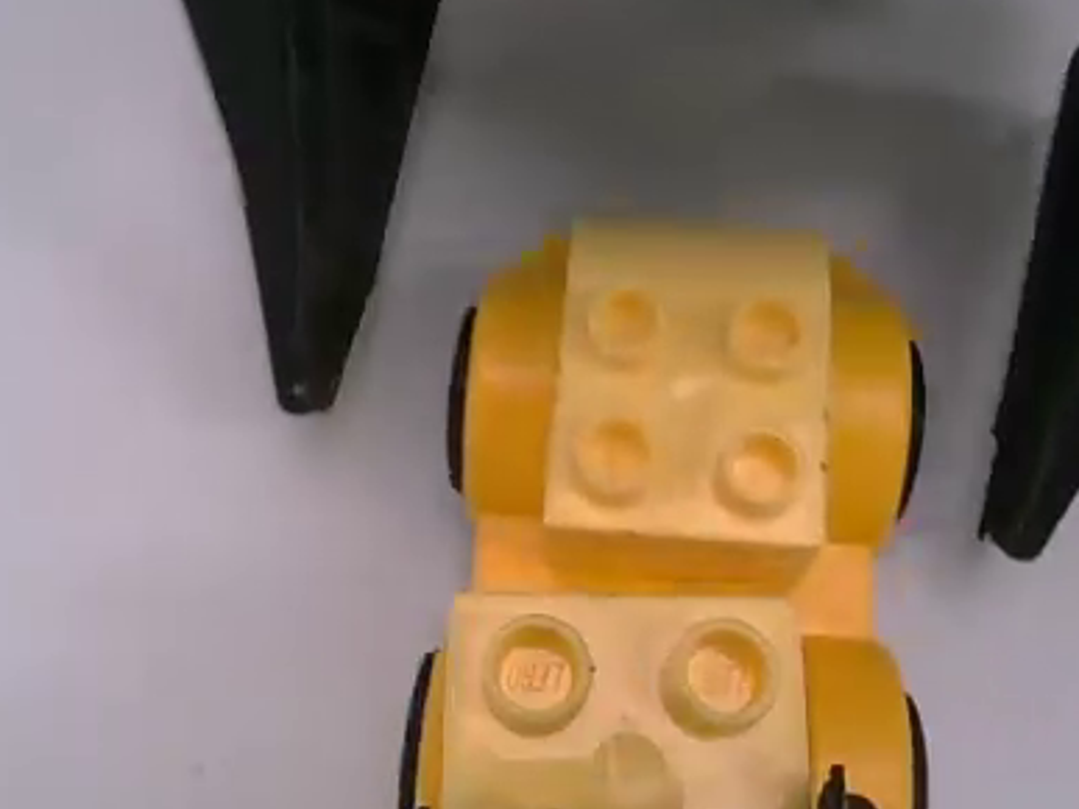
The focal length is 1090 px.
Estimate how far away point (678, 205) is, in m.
0.180
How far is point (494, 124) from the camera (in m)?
0.185
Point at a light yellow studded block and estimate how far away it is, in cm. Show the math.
Location: (690, 433)
Opposite edges: (558, 376), (825, 394)
Apparent span = sqrt((825 - 558)^2 + (394 - 376)^2) = 268 px
Real span: about 3.1 cm
Depth = focal length * real span / apparent span = 1090 * 3.1 / 268 = 12.6 cm
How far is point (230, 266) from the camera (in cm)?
17.8
